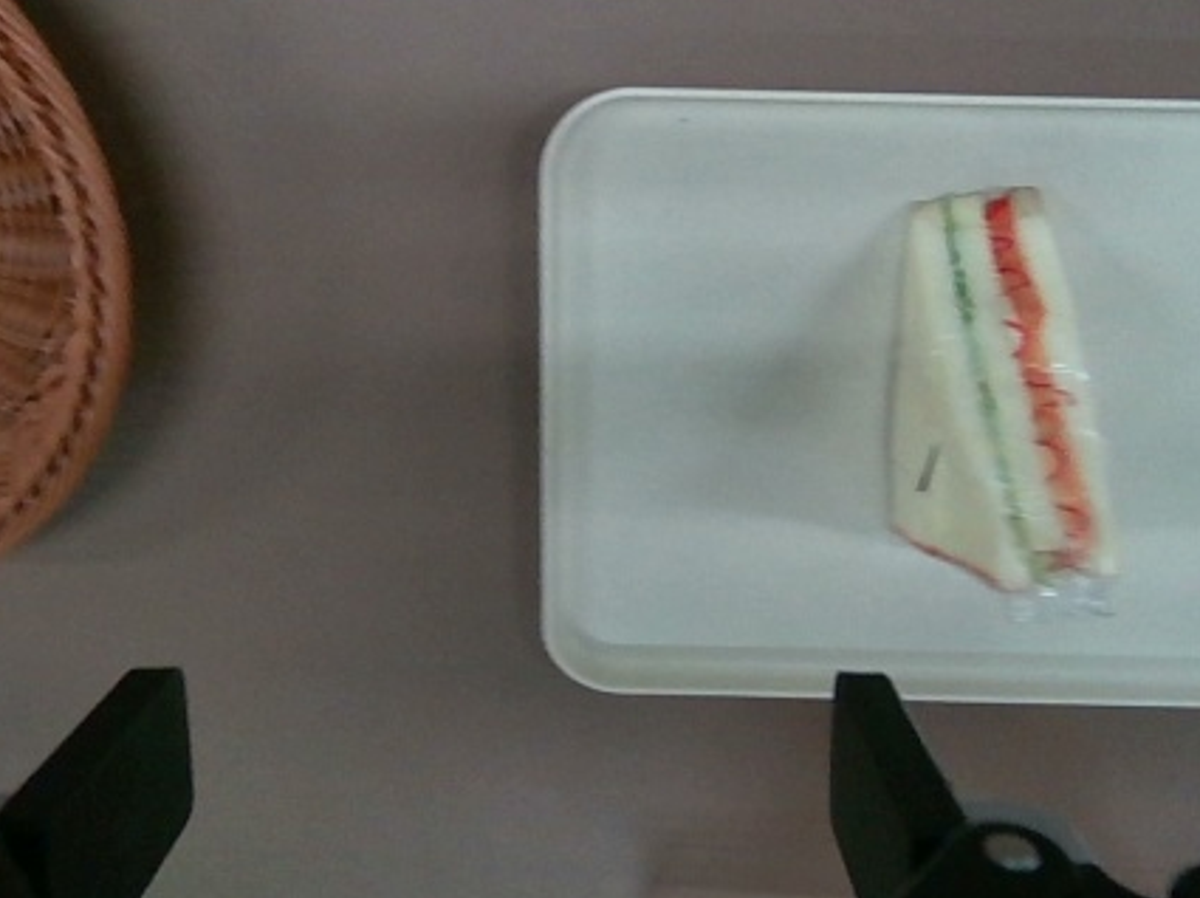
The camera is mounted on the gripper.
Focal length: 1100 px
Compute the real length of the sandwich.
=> It measures roughly 15.0 cm.
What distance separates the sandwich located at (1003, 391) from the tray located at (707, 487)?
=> approx 13.4 cm
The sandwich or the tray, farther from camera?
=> The tray is the more distant one.
